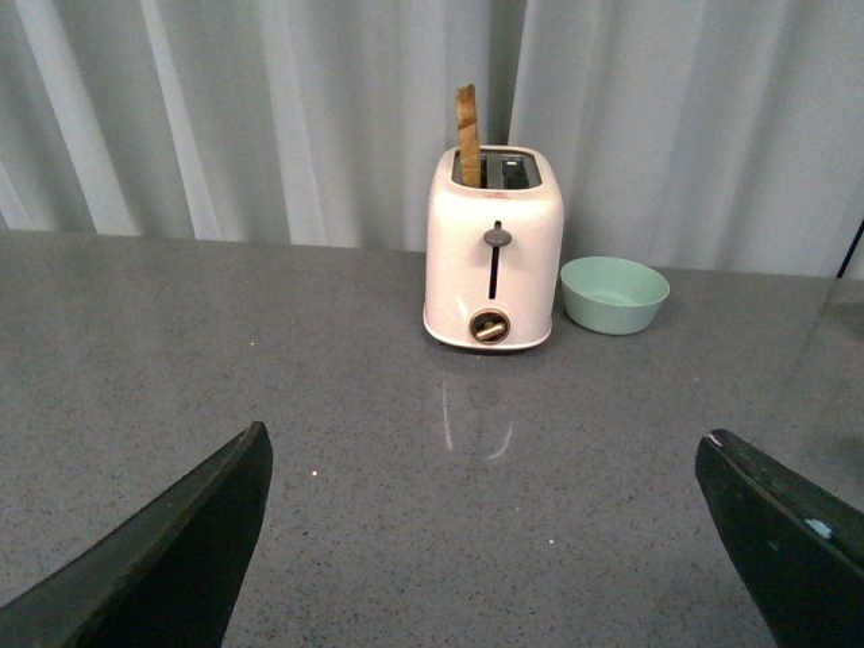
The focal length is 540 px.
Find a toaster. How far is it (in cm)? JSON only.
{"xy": [493, 235], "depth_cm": 45.7}
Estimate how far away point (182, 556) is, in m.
0.07
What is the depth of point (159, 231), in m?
0.83
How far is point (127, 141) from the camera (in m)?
0.75
